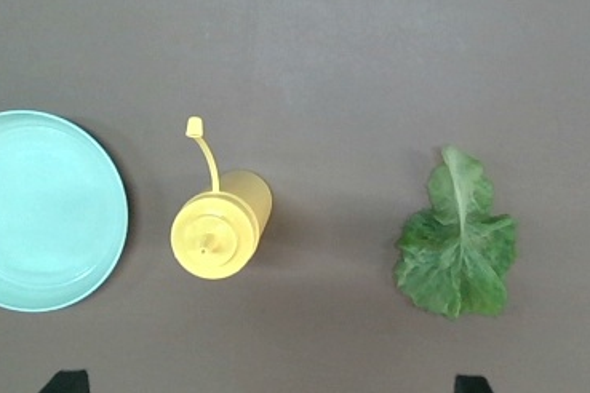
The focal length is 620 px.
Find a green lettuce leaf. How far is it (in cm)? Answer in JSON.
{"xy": [456, 243], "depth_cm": 59.1}
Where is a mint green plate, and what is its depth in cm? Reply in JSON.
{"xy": [27, 210], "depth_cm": 61.3}
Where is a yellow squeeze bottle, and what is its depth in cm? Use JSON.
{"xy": [219, 234], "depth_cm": 44.6}
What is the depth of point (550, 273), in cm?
61.5
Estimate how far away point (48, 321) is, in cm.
63.3
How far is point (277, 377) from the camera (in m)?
0.633
